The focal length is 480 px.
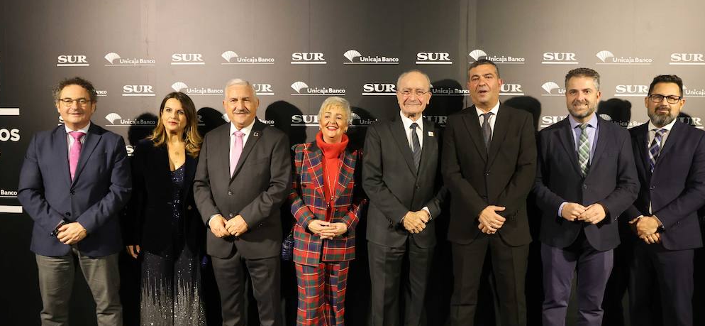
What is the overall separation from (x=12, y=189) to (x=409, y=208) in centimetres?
334

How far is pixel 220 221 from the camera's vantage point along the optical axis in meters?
3.20

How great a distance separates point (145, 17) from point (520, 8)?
2.95m

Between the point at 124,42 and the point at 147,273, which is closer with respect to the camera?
the point at 147,273

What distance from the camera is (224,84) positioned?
394 centimetres

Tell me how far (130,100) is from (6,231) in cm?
154

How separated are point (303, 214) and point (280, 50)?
1.43 metres

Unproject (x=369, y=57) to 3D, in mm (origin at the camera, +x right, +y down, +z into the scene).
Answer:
(136, -813, 3792)

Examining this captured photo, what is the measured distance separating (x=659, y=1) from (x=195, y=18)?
140 inches

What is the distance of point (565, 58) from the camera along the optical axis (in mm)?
3623

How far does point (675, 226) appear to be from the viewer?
2926 mm

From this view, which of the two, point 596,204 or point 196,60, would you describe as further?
point 196,60

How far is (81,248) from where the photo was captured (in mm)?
3298

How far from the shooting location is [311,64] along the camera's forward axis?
3.86 meters

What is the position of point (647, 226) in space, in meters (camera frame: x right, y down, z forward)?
(1.87, 0.40, 2.94)

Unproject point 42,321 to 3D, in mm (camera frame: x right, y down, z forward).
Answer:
(-2062, 1061, 3323)

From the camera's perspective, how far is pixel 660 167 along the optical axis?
2985 millimetres

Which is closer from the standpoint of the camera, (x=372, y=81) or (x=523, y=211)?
(x=523, y=211)

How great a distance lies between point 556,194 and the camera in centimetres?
309

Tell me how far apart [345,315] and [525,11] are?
8.99 feet

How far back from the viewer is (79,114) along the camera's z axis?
334 centimetres
